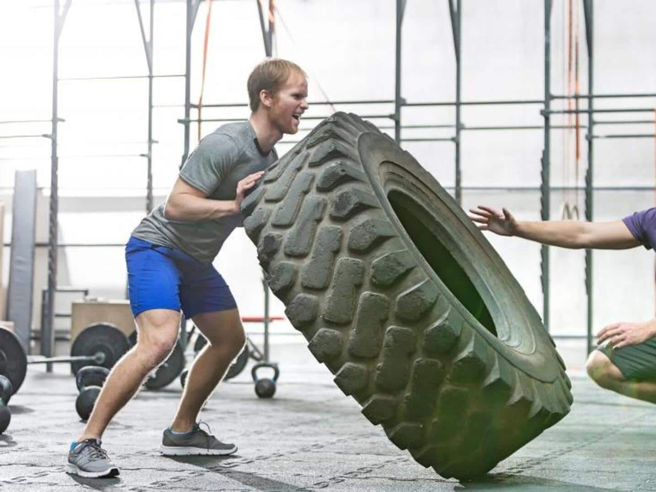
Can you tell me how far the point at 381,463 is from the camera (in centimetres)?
299

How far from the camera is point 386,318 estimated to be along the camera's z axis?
232 centimetres

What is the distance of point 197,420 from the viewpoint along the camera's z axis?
4.03m

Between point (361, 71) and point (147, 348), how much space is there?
23.6ft

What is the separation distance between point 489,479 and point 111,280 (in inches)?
306

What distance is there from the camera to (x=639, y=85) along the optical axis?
903 cm

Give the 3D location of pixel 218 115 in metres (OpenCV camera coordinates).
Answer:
(-1.05, -1.25, 10.39)

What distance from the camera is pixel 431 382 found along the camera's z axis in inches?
92.0

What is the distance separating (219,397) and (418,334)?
3.35 m

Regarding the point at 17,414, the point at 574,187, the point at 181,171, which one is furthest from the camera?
the point at 574,187

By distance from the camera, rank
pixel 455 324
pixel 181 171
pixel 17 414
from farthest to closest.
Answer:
pixel 17 414 > pixel 181 171 > pixel 455 324

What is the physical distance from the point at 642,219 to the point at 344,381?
131 cm

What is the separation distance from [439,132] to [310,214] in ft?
22.5

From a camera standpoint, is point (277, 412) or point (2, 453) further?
point (277, 412)

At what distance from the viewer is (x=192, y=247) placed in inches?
114

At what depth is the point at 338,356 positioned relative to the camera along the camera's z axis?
2.35 metres

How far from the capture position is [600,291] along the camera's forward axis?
29.4 ft

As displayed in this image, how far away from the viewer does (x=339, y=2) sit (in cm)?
978

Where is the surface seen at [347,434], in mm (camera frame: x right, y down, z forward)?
(69, 661, 3798)

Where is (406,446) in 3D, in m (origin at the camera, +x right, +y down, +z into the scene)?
(0.18, 0.45, 2.44)

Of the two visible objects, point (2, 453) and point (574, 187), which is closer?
point (2, 453)

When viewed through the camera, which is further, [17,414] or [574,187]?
[574,187]

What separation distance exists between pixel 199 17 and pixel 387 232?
8117 mm
